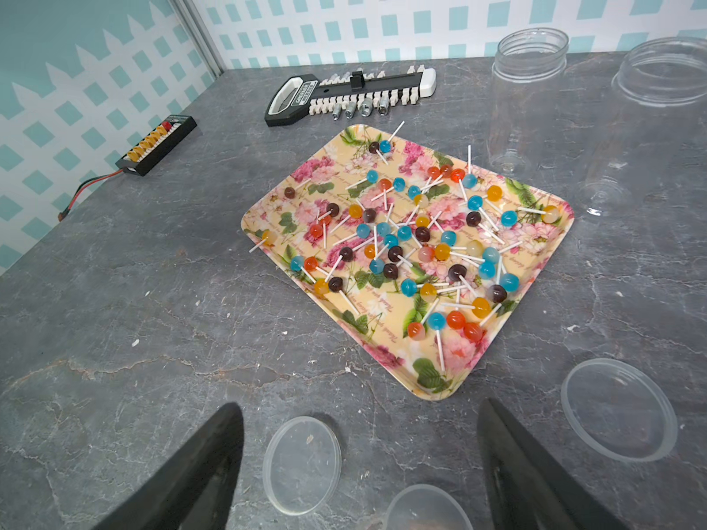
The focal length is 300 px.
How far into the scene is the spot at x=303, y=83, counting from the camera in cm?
around 53.3 centimetres
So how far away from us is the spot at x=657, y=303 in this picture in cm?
around 21.9 centimetres
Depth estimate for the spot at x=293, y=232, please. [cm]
around 34.9 centimetres
